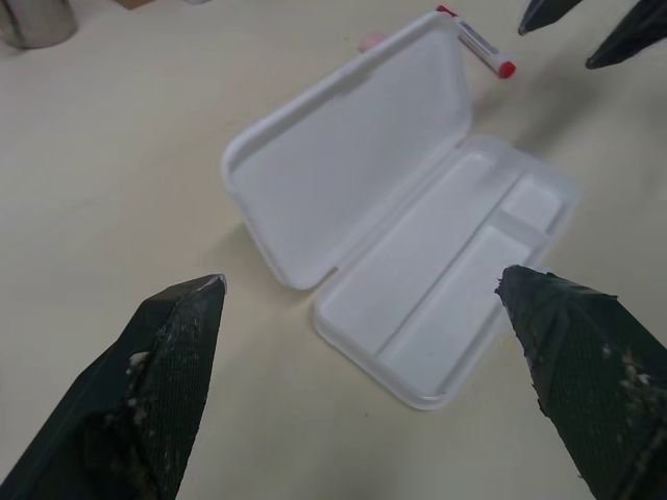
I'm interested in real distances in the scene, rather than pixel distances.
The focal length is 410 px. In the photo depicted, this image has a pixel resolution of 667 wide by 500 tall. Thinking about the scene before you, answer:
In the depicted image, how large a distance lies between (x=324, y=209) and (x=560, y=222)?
0.16m

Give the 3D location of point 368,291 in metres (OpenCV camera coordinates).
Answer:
(0.021, 0.023, 0.242)

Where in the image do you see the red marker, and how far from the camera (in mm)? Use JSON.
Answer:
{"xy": [485, 47], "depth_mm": 383}

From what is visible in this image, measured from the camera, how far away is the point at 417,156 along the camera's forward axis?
28.1cm

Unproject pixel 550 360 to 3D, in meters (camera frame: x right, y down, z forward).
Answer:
(0.043, 0.021, 0.080)

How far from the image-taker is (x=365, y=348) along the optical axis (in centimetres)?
22.2

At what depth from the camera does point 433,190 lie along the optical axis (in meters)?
0.29

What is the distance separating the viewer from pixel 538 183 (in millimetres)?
295

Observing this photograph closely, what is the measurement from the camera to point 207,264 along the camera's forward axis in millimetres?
247

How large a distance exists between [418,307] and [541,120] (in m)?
0.22

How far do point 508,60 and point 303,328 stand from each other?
12.23 inches

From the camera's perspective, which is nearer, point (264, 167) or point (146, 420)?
point (146, 420)

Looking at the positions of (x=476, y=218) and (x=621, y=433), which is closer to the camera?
(x=621, y=433)

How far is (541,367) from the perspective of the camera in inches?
3.28

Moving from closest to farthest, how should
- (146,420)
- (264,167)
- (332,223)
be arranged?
1. (146,420)
2. (264,167)
3. (332,223)

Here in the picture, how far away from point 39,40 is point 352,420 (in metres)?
0.44

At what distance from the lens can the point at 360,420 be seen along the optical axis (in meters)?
0.20

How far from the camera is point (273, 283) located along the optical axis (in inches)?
9.57
